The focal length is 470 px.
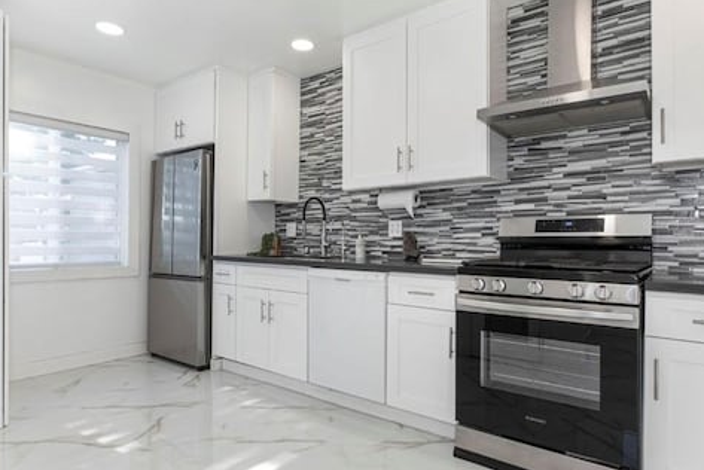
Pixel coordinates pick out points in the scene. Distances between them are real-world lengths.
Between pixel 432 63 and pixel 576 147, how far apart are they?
3.15ft

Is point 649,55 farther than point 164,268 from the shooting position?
No

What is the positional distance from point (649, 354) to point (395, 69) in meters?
2.10

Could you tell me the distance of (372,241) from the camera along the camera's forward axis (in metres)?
3.46

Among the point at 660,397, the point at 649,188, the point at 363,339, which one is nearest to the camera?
the point at 660,397

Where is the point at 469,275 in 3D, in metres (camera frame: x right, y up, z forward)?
(0.57, -0.20, 2.21)

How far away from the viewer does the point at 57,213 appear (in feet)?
12.4

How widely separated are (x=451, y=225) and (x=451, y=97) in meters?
0.81

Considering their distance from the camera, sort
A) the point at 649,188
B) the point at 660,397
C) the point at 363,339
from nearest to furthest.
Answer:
the point at 660,397
the point at 649,188
the point at 363,339

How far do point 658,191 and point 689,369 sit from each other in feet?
2.98

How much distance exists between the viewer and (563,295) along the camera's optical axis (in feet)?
6.33

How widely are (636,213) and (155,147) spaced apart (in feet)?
12.6

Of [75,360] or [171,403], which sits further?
[75,360]

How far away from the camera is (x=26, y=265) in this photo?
3.64 m

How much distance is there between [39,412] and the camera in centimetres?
285

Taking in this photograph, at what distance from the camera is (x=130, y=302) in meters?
4.18

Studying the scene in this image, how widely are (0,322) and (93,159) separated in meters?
1.77

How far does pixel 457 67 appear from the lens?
2648 mm

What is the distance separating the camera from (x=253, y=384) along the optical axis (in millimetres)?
3411

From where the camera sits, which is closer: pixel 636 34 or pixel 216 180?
pixel 636 34

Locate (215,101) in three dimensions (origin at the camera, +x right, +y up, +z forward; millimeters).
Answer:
(-1103, 1078, 3823)

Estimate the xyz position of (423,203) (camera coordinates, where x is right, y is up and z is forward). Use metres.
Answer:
(0.49, 0.22, 3.14)

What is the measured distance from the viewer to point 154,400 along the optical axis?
3038mm
